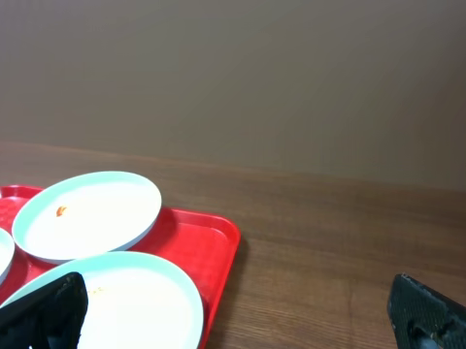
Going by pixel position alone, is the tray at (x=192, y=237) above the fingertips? yes
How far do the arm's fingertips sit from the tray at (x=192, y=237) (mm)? 326mm
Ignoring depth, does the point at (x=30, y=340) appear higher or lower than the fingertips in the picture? lower
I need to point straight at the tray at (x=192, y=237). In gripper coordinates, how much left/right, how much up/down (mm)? 61mm left / 177mm down
